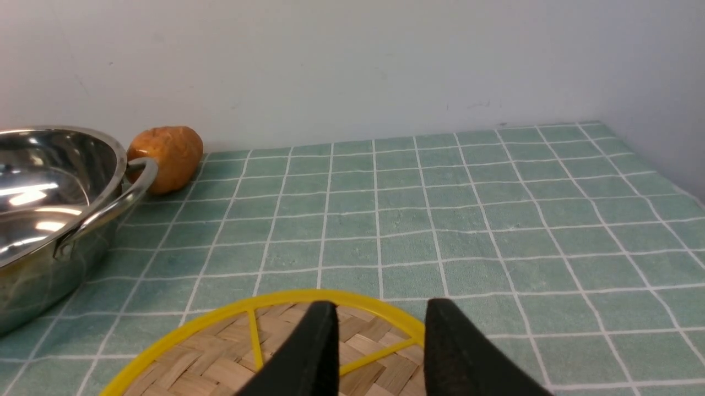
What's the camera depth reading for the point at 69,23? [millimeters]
463

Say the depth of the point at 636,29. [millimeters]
466

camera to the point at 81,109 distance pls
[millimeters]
515

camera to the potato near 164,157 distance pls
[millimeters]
435

